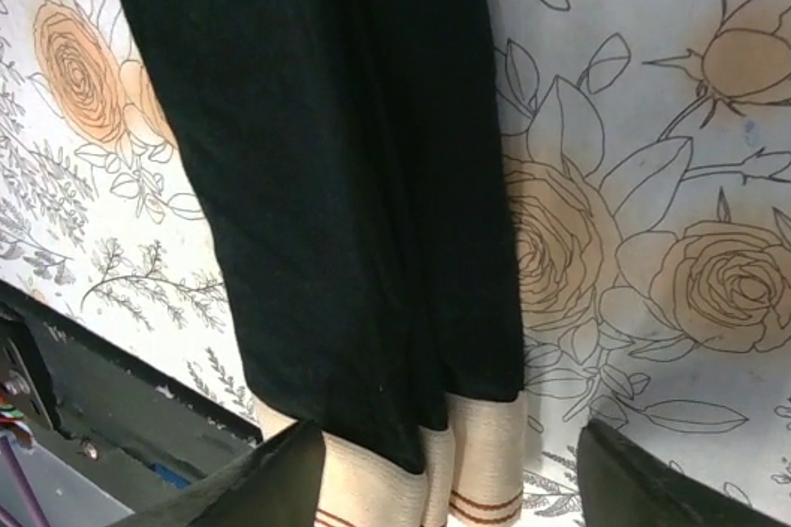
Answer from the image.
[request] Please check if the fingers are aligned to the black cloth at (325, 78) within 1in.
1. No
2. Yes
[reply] 1.
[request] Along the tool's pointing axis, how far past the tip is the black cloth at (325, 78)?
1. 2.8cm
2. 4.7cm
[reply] 1.
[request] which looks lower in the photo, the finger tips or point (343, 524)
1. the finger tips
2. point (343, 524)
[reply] 2.
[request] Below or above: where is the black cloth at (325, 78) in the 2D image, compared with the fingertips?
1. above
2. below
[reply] 1.
